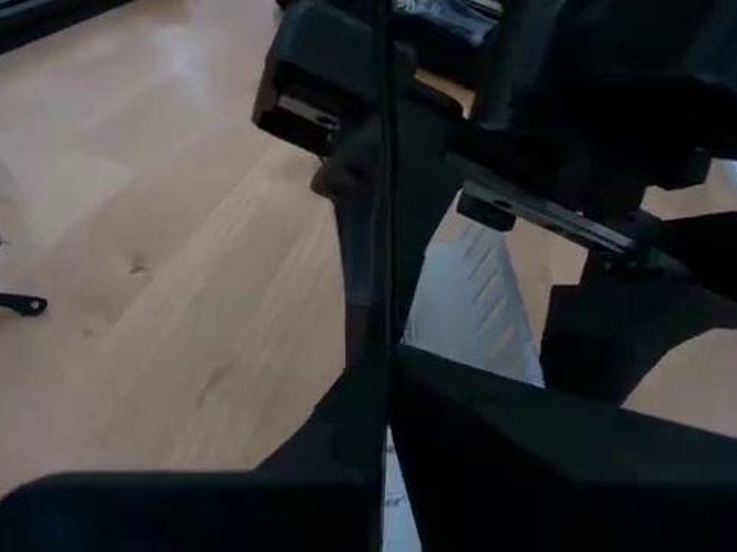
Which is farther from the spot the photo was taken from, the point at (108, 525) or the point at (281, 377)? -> the point at (281, 377)
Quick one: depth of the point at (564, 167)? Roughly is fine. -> 15 cm
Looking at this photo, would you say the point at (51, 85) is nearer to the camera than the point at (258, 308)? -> no
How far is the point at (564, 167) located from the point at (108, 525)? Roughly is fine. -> 14 cm
